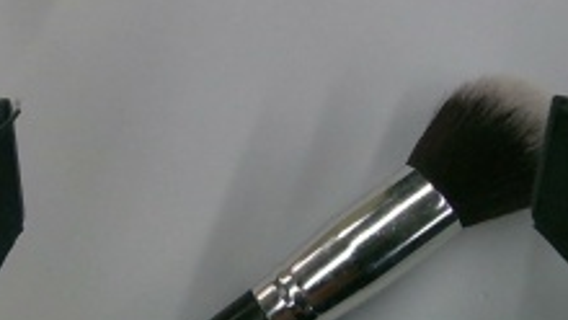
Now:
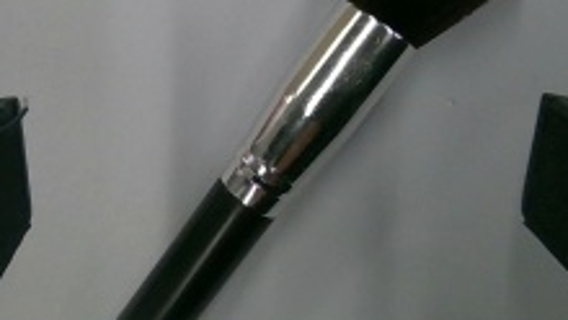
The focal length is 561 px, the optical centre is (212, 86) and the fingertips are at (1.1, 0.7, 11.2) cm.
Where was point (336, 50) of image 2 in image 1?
[391, 202]
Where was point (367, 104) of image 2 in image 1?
[407, 262]
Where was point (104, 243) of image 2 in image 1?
out of view
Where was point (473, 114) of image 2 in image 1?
[504, 318]
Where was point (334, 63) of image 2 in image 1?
[385, 211]
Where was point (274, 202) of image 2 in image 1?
out of view
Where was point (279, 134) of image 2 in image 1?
[319, 262]
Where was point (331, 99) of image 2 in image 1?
[376, 242]
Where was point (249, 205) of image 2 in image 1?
out of view
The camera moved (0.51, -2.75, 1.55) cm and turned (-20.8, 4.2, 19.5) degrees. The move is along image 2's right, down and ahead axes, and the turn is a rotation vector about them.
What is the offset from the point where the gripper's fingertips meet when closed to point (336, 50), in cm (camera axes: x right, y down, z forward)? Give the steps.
Match in image 1: (391, 202)
Lens distortion: small
With the camera's turn undone = (391, 202) rotated by (20.8, -4.2, -19.5) degrees = (342, -60)
Parallax in y = -60 − 50 = -110 px
Pixels from centre = -60 − 86 = -146 px
Depth = (focal length × move down − pixels from centre × move ahead) ÷ parallax = (561 × (-2.75) − (-146) × 1.55) ÷ (-110) = (-1542.75 − (-226.3)) ÷ (-110) = -1316.45 ÷ (-110) = 12.0 cm
Right of the camera = (x − centre x) × depth ÷ focal length = (336 − 212) × 12.0 ÷ 561 = 2.7 cm
Down from the camera = (y − centre y) × depth ÷ focal length = (50 − 86) × 12.0 ÷ 561 = -0.8 cm
Offset = (right, down, depth) − fingertips = (2.7, -0.8, 12.0) − (1.1, 0.7, 11.2) = (1.6, -1.5, 0.8) cm
Is that point where the fingertips would close? maybe
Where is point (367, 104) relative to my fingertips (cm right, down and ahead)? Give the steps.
Match in image 1: (407, 262)
Lens distortion: small
With the camera's turn undone = (407, 262) rotated by (20.8, -4.2, -19.5) degrees = (369, -9)
Parallax in y = -9 − 104 = -113 px
Pixels from centre = -9 − 86 = -95 px
Depth = (focal length × move down − pixels from centre × move ahead) ÷ parallax = (561 × (-2.75) − (-95) × 1.55) ÷ (-113) = (-1542.75 − (-147.25)) ÷ (-113) = -1395.5 ÷ (-113) = 12.3 cm
Right of the camera = (x − centre x) × depth ÷ focal length = (367 − 212) × 12.3 ÷ 561 = 3.4 cm
Down from the camera = (y − centre y) × depth ÷ focal length = (104 − 86) × 12.3 ÷ 561 = 0.4 cm
Offset = (right, down, depth) − fingertips = (3.4, 0.4, 12.3) − (1.1, 0.7, 11.2) = (2.3, -0.3, 1.1) cm
Is that point where the fingertips would close? maybe
